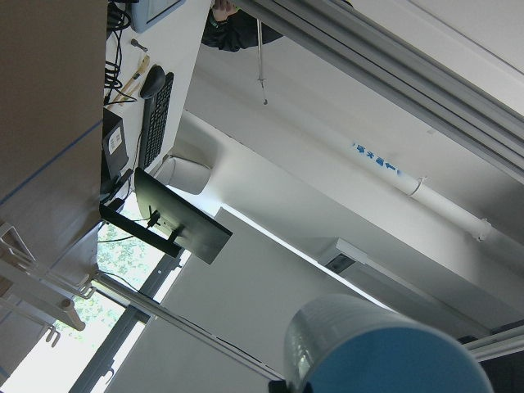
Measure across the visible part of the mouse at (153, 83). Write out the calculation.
Real size: about 10.3 cm
Edge pixels: (146, 98), (161, 67)
Apparent size = sqrt((161 - 146)^2 + (98 - 67)^2) = 34 px
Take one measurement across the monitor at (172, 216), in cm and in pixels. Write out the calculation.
Real size: about 31.5 cm
Edge pixels: (135, 190), (220, 250)
Apparent size = sqrt((220 - 135)^2 + (250 - 190)^2) = 104 px
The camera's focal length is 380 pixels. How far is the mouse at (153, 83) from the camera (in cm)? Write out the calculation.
Distance = focal length * real size / apparent size = 380 * 10.3 / 34 = 115.1 cm
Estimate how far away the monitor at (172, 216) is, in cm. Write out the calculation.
Distance = focal length * real size / apparent size = 380 * 31.5 / 104 = 115.1 cm
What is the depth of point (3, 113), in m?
0.495
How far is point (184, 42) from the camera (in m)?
1.223
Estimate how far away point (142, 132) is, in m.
1.311
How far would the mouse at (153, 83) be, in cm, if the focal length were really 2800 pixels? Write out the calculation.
Distance = focal length * real size / apparent size = 2800 * 10.3 / 34 = 848.2 cm
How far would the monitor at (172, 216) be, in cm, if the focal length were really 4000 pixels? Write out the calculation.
Distance = focal length * real size / apparent size = 4000 * 31.5 / 104 = 1211.5 cm
